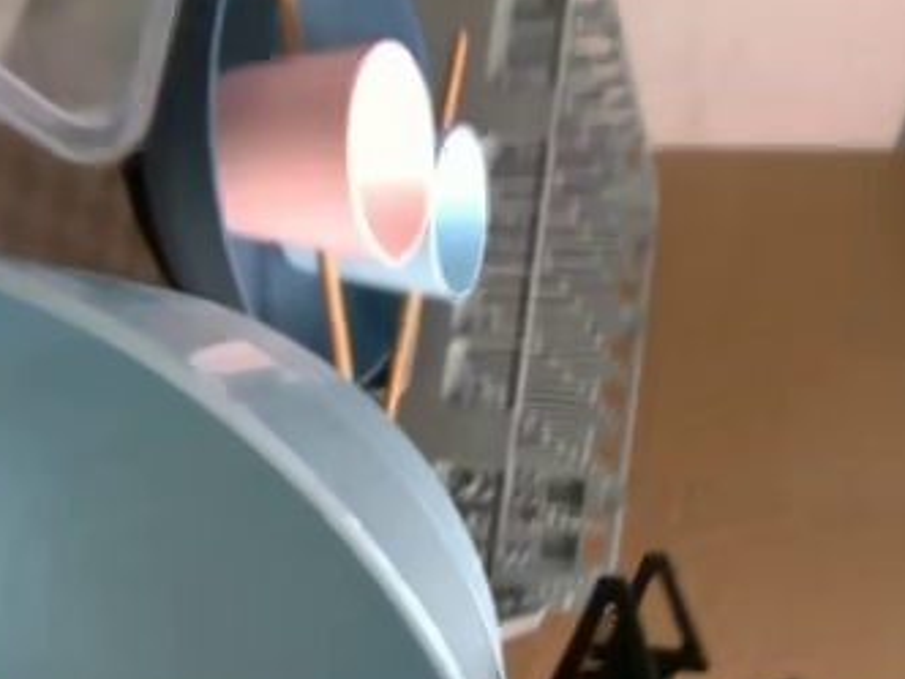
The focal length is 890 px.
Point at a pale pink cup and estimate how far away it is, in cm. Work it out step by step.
Pixel: (328, 110)
Edges: (325, 53), (325, 249)
Apparent size = 249 - 53 = 196 px
Real size ≈ 6.6 cm
Depth = focal length · real size / apparent size = 890 · 6.6 / 196 = 30.0 cm
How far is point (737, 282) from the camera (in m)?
1.07
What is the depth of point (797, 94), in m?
0.94
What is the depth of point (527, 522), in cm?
88.5
